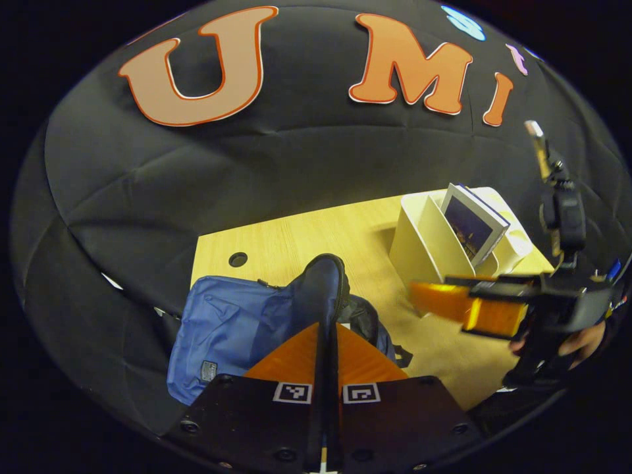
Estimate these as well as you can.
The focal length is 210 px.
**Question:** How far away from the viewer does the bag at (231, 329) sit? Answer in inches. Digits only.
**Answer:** 13

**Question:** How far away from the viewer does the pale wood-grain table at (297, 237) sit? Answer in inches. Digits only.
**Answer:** 25

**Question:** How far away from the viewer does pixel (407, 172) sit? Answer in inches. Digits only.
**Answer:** 24

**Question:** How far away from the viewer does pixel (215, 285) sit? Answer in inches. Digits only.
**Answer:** 15

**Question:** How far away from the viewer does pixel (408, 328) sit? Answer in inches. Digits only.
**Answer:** 16

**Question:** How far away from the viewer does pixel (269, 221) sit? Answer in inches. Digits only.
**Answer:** 27

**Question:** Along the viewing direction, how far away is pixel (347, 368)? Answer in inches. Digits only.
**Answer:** 3

